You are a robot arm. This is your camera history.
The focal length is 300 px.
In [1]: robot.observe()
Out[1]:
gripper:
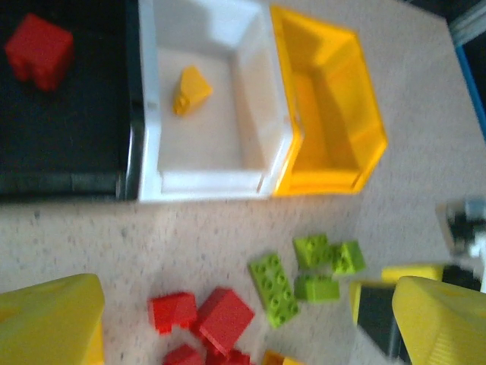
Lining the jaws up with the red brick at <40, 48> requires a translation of 16.0cm left and 6.2cm up.
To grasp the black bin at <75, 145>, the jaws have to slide left.
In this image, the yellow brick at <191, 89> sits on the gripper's left.
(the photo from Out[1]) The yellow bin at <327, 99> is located 32.7cm from the end effector's fingertips.
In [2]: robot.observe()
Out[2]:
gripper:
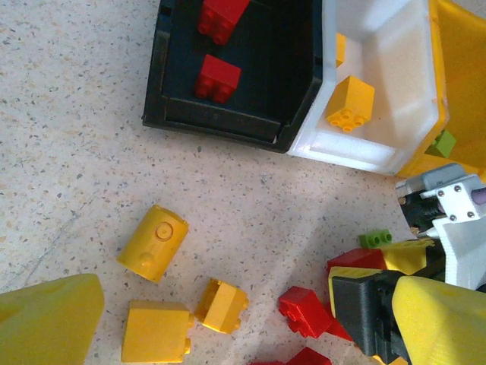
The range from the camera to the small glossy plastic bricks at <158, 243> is 20.0cm.
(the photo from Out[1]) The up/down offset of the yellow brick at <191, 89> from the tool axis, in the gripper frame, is 2.5cm up.
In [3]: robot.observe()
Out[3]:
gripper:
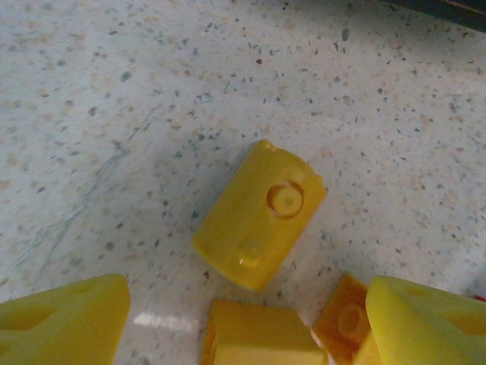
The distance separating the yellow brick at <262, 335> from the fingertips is 2.5cm.
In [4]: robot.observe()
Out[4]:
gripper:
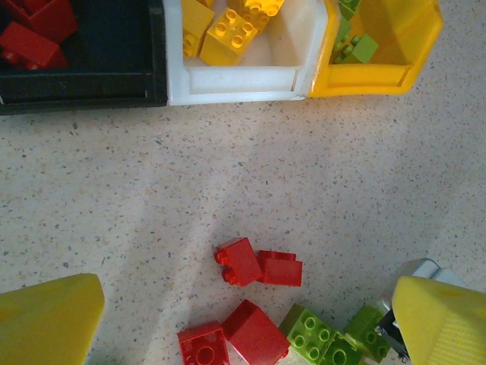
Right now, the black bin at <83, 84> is 18.3cm from the gripper tips.
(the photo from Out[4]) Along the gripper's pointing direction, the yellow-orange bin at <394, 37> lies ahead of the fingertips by 26.7cm.
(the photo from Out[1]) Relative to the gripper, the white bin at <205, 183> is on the left.
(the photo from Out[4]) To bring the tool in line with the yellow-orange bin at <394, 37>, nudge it right.
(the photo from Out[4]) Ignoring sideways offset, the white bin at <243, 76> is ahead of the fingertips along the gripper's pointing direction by 17.7cm.
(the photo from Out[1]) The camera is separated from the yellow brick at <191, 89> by 27.1cm.
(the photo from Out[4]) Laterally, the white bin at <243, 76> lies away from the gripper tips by 0.4cm left.
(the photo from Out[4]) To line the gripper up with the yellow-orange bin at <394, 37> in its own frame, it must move 6.8cm up.
